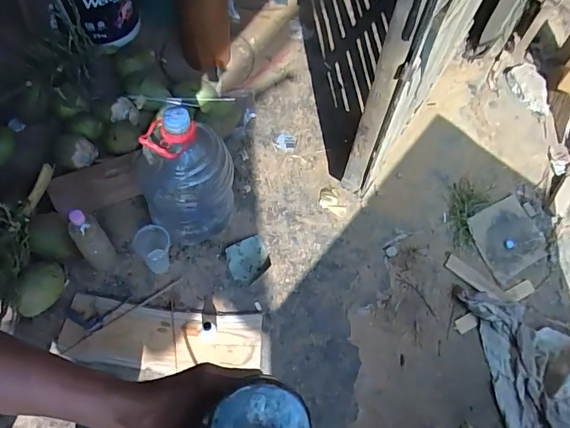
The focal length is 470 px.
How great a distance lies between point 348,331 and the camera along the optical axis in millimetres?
1302

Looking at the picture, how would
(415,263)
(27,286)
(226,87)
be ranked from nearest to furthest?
(27,286)
(415,263)
(226,87)

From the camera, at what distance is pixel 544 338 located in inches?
56.05

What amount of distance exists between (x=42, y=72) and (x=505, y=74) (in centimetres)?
165.5

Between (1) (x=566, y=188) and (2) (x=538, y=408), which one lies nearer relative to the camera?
(2) (x=538, y=408)

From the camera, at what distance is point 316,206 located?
1454mm

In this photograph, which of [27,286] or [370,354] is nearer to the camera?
[27,286]

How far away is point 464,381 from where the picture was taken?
1.337 m

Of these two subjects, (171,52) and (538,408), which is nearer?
(538,408)

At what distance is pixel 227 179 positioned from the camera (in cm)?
117.0

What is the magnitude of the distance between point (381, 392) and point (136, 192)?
34.83 inches

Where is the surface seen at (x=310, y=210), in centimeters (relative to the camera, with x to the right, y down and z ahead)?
(7.9, -1.2, 145.6)

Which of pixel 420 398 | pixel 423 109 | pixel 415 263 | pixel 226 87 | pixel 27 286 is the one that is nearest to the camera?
pixel 27 286

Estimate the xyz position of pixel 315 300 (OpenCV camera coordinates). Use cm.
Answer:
(8.7, 24.7, 133.7)

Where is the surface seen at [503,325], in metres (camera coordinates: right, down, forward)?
(0.649, 0.332, 1.400)

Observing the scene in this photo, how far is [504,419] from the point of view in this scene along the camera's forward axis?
51.89 inches

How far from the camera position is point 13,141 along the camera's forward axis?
4.648ft

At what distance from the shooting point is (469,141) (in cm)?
166.3

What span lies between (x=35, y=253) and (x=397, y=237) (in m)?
1.043

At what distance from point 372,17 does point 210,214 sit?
1.049 meters

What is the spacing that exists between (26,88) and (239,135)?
68.0 centimetres

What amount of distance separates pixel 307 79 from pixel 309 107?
13.7 cm

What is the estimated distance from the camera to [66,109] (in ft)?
4.634
